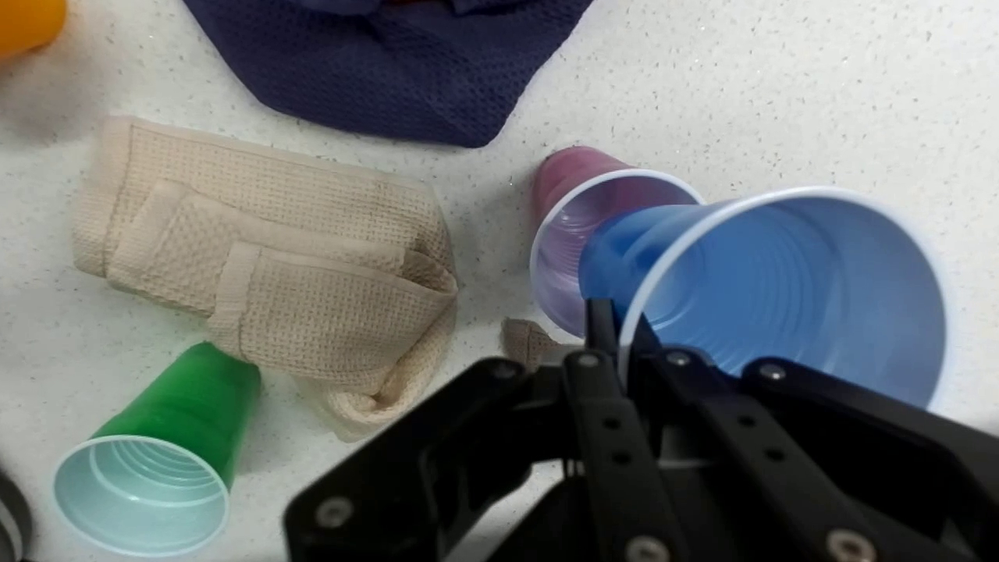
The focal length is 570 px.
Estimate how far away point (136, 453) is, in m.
0.349
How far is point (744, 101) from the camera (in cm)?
36.0
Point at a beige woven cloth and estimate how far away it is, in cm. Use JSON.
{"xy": [286, 243], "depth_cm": 35.6}
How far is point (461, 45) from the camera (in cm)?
30.3
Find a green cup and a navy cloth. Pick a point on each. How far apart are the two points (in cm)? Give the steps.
Green cup: at (143, 478), depth ≈ 35.5 cm
Navy cloth: at (414, 71), depth ≈ 31.1 cm
Offset in the image plane ≈ 29.4 cm
Depth offset = 35.5 - 31.1 = 4.4 cm
Distance = sqrt(offset in the image plane^2 + depth offset^2) = sqrt(29.4^2 + 4.4^2) = 29.7 cm
